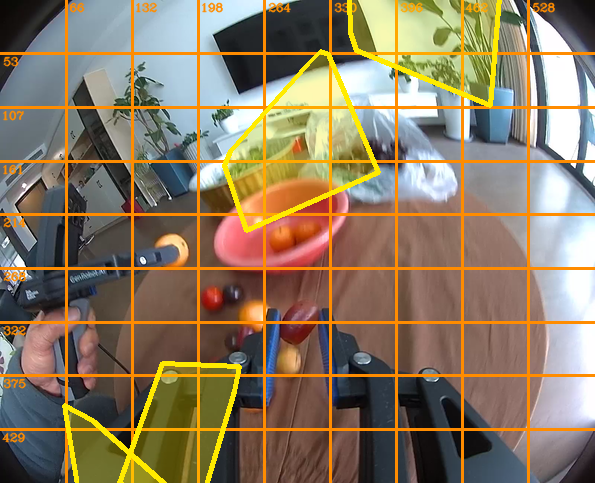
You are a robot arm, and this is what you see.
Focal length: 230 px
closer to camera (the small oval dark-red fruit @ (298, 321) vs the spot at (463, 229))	The small oval dark-red fruit @ (298, 321)
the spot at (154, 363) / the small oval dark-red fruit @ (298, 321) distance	10.8 inches
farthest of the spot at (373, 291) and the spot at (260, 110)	The spot at (260, 110)
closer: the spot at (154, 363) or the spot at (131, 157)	The spot at (154, 363)
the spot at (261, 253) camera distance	13.5 inches
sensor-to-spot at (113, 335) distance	45.7 inches
